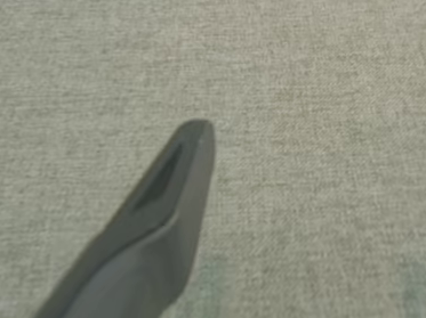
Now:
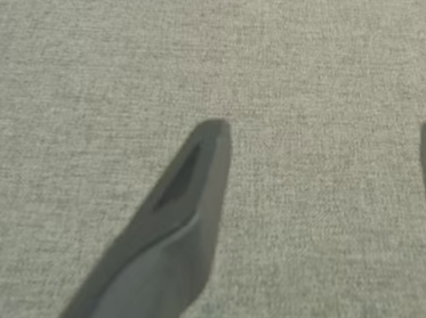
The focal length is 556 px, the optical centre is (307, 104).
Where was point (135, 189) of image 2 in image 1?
[1, 308]
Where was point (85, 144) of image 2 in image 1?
out of view
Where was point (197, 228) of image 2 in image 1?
on the gripper
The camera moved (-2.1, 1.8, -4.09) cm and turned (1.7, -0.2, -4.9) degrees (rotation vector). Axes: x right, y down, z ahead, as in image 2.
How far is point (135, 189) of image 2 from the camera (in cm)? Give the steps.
In image 1: (1, 308)
Lens distortion: too large to triangulate
Estimated depth ~ 16.0 cm
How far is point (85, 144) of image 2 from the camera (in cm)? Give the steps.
In image 1: out of view, so can't triangulate
Estimated depth ~ 16.9 cm
